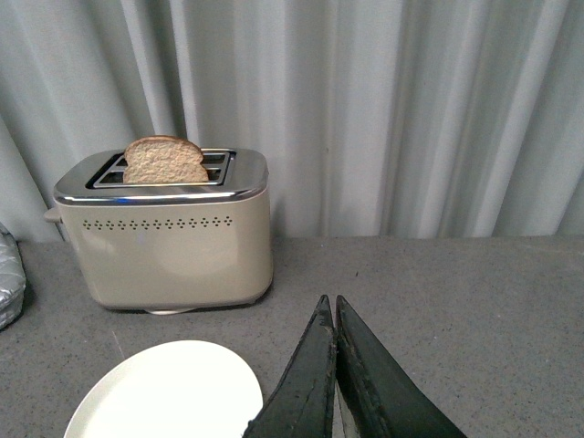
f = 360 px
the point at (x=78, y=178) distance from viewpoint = 17.2 inches
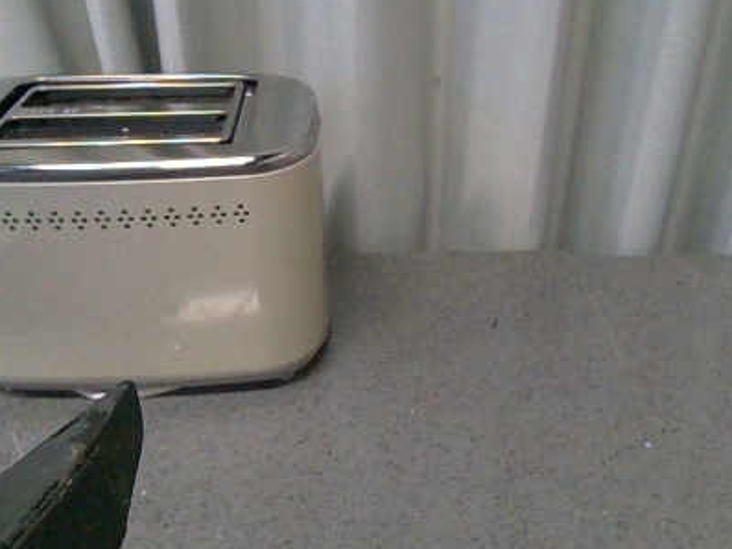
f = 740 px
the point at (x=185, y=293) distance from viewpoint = 18.1 inches
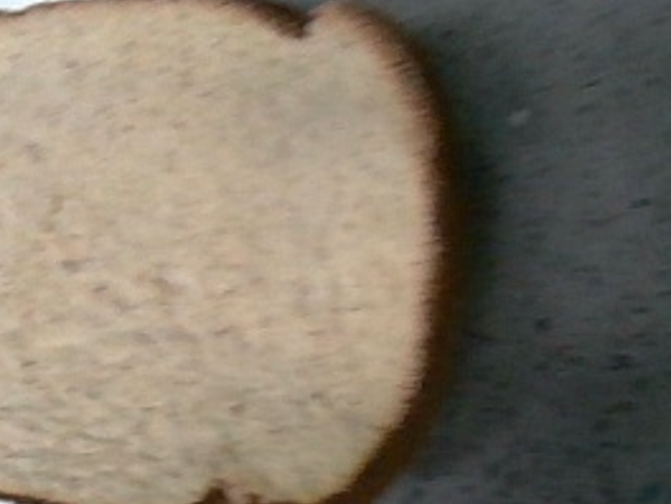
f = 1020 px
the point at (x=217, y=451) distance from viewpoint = 6.9 inches
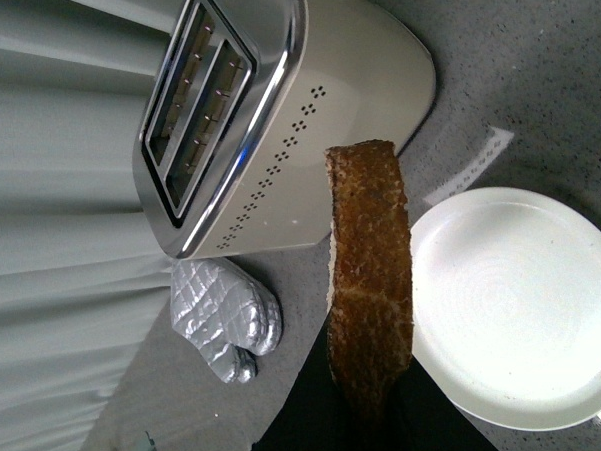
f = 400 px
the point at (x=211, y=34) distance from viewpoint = 12.1 inches
